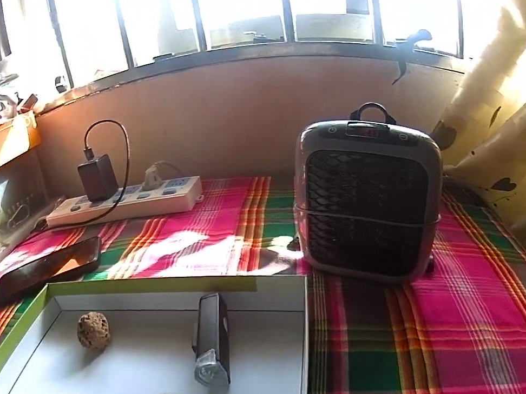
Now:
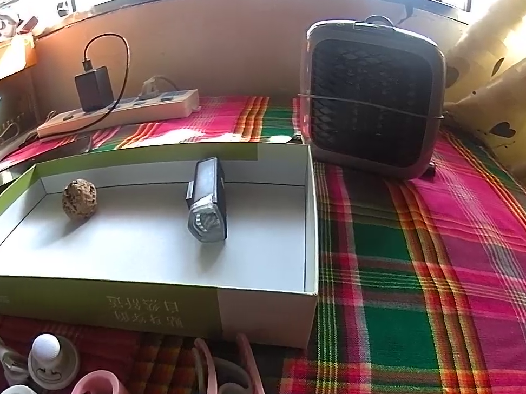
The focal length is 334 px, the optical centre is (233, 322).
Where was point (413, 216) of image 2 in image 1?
[408, 334]
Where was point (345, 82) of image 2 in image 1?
[340, 196]
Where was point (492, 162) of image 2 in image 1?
[493, 228]
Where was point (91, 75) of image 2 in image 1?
[93, 166]
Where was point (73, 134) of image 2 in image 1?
[82, 226]
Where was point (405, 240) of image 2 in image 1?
[398, 365]
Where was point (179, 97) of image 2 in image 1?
[182, 188]
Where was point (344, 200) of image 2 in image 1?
[342, 323]
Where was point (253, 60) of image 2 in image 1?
[252, 137]
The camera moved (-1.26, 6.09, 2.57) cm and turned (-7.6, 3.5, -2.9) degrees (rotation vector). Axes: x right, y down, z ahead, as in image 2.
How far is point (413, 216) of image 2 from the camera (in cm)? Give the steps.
In image 1: (408, 334)
Lens distortion: too large to triangulate
Estimated depth ≈ 20.9 cm
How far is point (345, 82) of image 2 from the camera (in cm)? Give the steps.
In image 1: (340, 196)
Lens distortion: too large to triangulate
Estimated depth ≈ 19.5 cm
